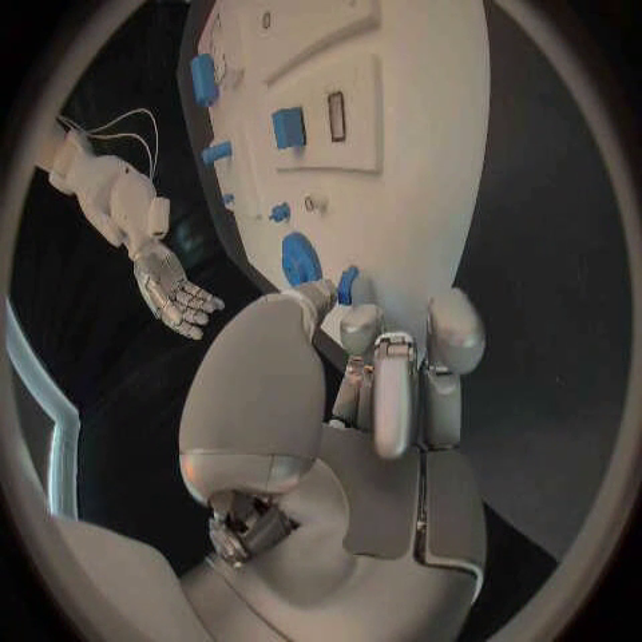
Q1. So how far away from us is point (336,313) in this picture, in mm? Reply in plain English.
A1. The estimated depth of point (336,313) from the camera is 205 millimetres.

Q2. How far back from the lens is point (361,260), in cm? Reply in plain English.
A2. Point (361,260) is at a depth of 13.8 centimetres.

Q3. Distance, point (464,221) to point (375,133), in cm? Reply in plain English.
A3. A string stretched from point (464,221) to point (375,133) would measure 6.0 centimetres.

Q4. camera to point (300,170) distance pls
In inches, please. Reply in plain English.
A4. Point (300,170) sits 5.3 inches from the camera.

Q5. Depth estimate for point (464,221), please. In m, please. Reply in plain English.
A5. Seen from the camera, point (464,221) lies at a depth of 0.069 metres.

